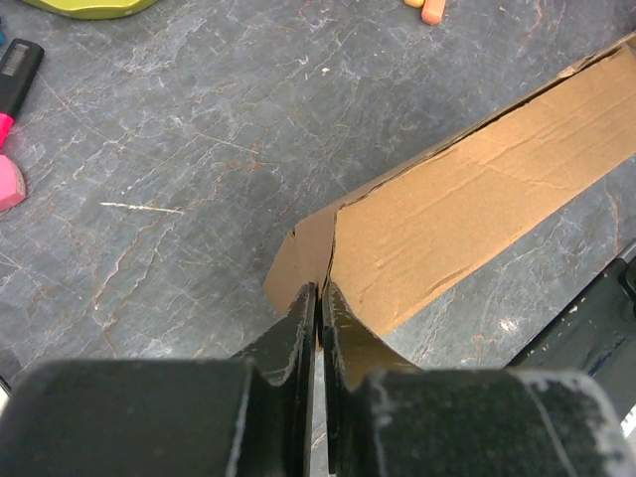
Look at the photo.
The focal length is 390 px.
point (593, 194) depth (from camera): 455 millimeters
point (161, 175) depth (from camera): 342 millimeters
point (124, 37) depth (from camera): 364 millimeters
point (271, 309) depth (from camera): 337 millimeters
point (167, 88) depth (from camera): 362 millimeters
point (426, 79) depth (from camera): 436 millimeters
